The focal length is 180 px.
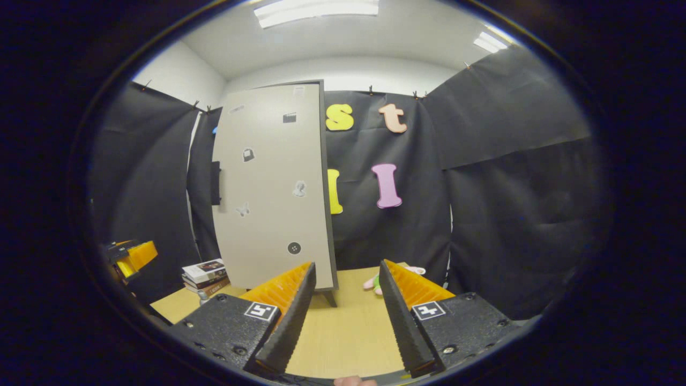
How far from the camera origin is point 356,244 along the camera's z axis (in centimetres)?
105.9

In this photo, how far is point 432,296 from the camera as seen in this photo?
81mm

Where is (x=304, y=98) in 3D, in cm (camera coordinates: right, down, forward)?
(-13.6, -38.6, 49.7)

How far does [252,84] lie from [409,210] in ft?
6.517

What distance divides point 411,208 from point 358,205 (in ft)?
1.139

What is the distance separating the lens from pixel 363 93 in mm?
1128

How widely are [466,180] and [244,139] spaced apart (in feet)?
3.768

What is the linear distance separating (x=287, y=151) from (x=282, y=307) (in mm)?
478

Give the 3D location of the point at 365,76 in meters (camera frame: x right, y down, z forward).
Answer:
(0.191, -1.178, 1.141)

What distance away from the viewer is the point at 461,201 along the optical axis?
91.6 centimetres

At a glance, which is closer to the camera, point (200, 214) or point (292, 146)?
point (292, 146)

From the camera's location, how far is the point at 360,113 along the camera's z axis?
1.113 m

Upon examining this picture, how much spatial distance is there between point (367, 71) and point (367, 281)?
179.1 cm

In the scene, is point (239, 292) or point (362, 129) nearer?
point (239, 292)

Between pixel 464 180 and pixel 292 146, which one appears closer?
pixel 292 146

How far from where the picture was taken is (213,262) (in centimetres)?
67.9

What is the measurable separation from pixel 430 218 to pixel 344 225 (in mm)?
581

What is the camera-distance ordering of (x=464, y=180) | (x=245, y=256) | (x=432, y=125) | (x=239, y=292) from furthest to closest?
1. (x=432, y=125)
2. (x=464, y=180)
3. (x=239, y=292)
4. (x=245, y=256)

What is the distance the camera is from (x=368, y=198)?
3.508 ft

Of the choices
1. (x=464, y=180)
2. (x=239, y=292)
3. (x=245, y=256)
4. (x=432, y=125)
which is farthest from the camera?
(x=432, y=125)

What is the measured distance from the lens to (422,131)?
1.066m

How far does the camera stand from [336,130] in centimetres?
109.9

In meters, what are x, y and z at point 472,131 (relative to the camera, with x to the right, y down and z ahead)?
(0.755, -0.431, 0.726)
